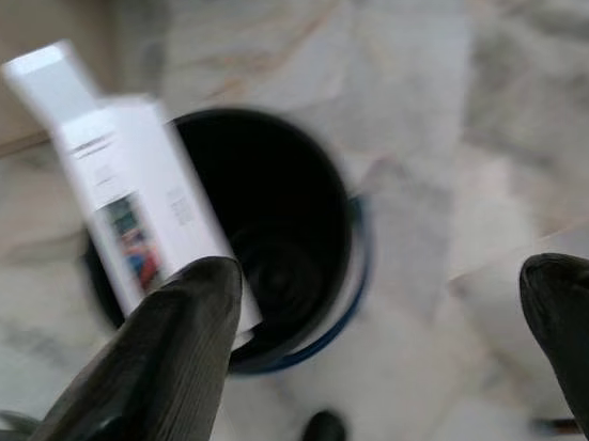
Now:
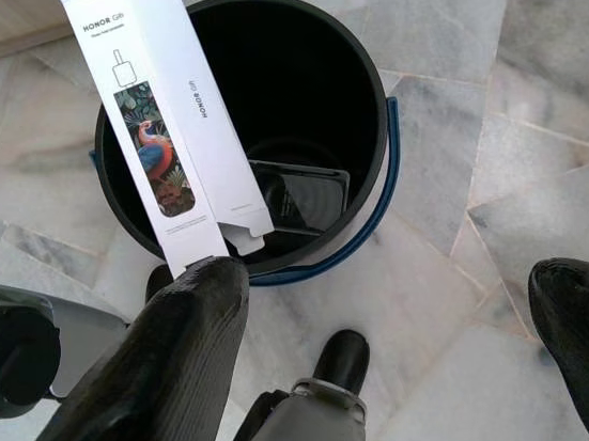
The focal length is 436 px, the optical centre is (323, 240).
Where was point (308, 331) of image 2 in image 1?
[298, 414]
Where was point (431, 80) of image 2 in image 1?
[403, 160]
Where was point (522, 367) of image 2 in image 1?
[515, 440]
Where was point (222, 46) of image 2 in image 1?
[202, 152]
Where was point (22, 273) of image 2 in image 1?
[9, 370]
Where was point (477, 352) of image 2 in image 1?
[468, 427]
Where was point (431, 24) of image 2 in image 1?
[399, 108]
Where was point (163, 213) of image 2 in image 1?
hidden
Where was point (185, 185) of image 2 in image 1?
hidden
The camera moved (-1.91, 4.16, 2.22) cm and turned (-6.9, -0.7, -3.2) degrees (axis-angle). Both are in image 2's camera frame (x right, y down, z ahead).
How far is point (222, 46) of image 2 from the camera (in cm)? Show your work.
Same point in image 1: (202, 152)
Lens distortion: small
Corrected for the turn = (202, 152) rotated by (6.9, 0.7, 3.2) degrees = (211, 89)
Shift in y = 89 - 46 = 43 px
Pixels from centre = 89 - 240 = -151 px
Depth = (focal length * move down - pixels from centre * move ahead) / shift = (436 * 4.16 - (-151) * 2.22) / 43 = (1813.76 - (-335.22)) / 43 = 2148.98 / 43 = 50.0 cm
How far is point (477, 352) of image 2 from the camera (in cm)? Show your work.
Same point in image 1: (468, 427)
Lens distortion: small
Corrected for the turn = (468, 427) rotated by (6.9, 0.7, 3.2) degrees = (459, 376)
Shift in y = 376 - 352 = 24 px
Pixels from centre = 376 - 240 = 136 px
Depth = (focal length * move down - pixels from centre * move ahead) / shift = (436 * 4.16 - 136 * 2.22) / 24 = (1813.76 - 301.92) / 24 = 1511.84 / 24 = 63.0 cm
